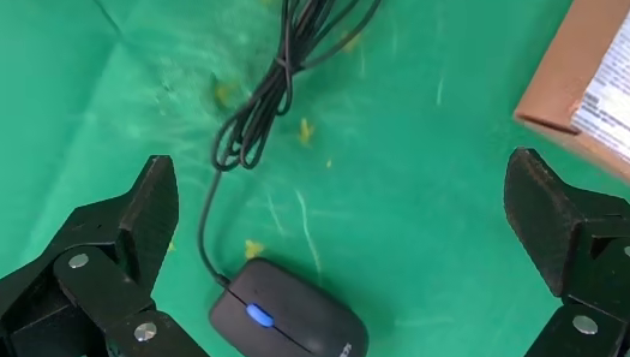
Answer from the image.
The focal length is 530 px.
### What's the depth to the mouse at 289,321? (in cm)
Looks like 28.8 cm.

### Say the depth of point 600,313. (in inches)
3.4 in, roughly.

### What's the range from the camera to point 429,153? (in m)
The depth is 0.299 m.

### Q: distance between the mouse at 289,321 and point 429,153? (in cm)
About 12.1 cm.

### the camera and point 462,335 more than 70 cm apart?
No.

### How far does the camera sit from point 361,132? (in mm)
Estimated at 280 mm.

